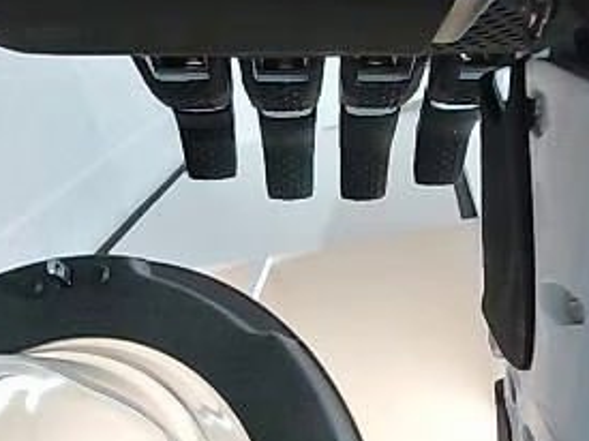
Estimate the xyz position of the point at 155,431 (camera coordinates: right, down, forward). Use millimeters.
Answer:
(-75, 114, 379)

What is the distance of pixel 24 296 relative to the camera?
0.467 m

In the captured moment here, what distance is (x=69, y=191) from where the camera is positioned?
3.848 ft

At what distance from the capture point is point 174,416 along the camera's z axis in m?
0.376

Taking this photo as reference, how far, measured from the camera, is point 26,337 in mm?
451

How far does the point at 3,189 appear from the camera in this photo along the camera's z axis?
39.50 inches

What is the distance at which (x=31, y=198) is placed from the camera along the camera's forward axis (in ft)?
3.510

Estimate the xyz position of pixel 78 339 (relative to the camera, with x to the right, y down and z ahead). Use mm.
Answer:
(-134, 75, 442)

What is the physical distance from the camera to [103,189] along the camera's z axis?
1290mm

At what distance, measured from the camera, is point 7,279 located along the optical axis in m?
0.478

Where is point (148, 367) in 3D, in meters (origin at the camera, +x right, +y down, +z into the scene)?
(-0.084, 0.086, 0.411)

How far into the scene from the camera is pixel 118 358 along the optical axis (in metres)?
0.418
